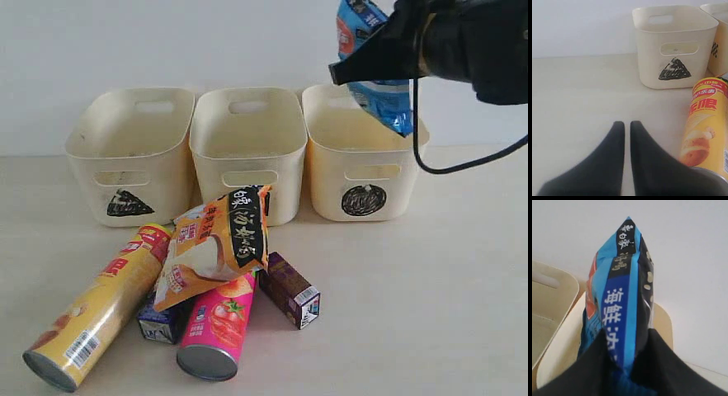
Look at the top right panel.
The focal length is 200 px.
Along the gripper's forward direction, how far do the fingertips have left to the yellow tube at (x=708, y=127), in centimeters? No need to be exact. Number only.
13
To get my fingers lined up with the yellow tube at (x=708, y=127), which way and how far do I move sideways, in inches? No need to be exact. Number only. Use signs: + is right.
+4
